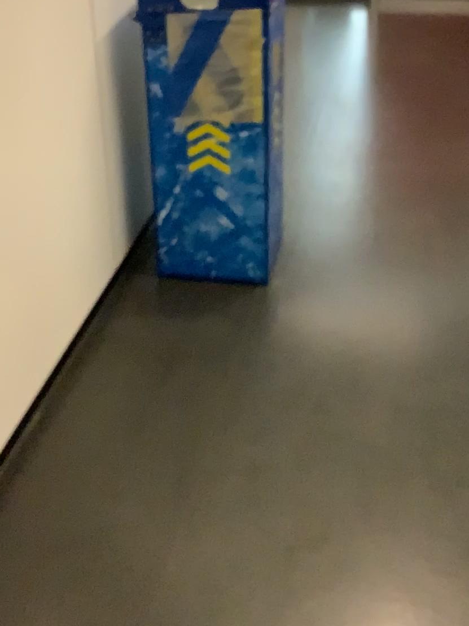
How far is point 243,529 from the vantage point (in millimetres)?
2028

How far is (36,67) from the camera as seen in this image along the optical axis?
6.74ft

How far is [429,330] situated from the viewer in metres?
2.66

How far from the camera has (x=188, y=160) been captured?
8.89 ft

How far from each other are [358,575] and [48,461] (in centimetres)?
77

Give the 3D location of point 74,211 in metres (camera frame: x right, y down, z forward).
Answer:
(-0.42, -0.27, 2.40)

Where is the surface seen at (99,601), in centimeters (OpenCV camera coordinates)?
(-27, 56, 187)

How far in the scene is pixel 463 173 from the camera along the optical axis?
3.58 metres

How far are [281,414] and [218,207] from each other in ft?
2.41

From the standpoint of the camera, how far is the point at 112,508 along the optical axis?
6.82 feet

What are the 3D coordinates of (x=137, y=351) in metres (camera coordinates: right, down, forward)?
(-0.27, 0.11, 2.61)

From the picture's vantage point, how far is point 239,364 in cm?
255

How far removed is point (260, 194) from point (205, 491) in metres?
0.98

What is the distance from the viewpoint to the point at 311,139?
12.8 feet

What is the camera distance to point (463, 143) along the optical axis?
383 centimetres
